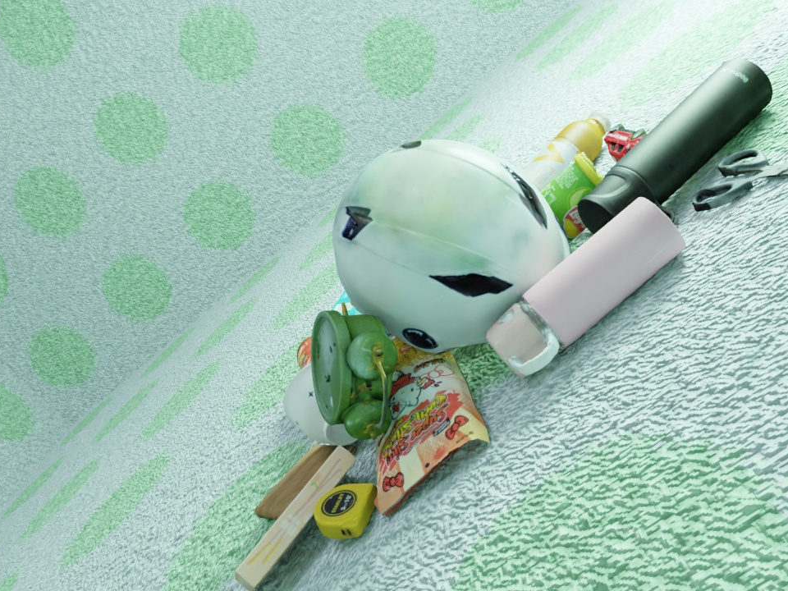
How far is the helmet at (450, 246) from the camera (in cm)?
78.3
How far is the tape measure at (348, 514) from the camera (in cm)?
72.7
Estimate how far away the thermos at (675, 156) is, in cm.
79.6
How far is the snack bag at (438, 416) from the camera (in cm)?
77.4
